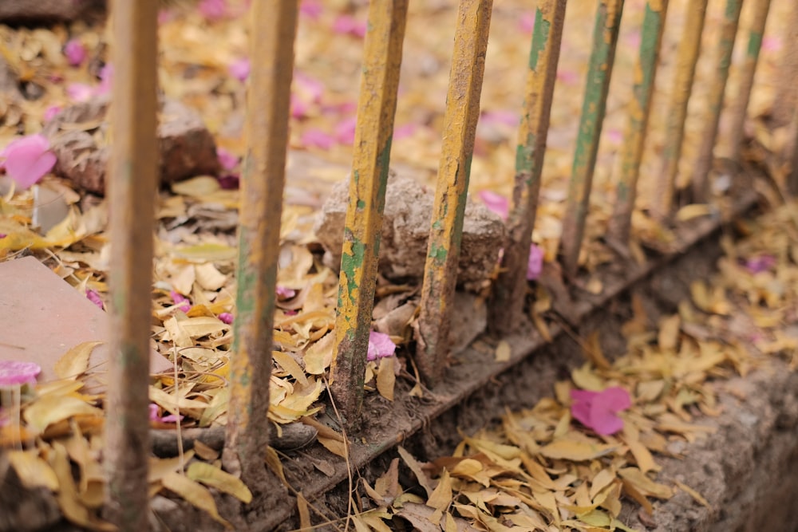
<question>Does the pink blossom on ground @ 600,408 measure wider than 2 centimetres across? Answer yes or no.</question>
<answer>Yes.</answer>
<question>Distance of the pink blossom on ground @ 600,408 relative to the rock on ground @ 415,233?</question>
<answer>24 centimetres.</answer>
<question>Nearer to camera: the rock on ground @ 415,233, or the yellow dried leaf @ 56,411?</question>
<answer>The yellow dried leaf.</answer>
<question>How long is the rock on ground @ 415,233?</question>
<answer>15 centimetres.</answer>
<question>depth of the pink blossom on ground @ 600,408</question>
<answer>104 centimetres.</answer>
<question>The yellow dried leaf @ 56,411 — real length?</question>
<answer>5 centimetres.</answer>
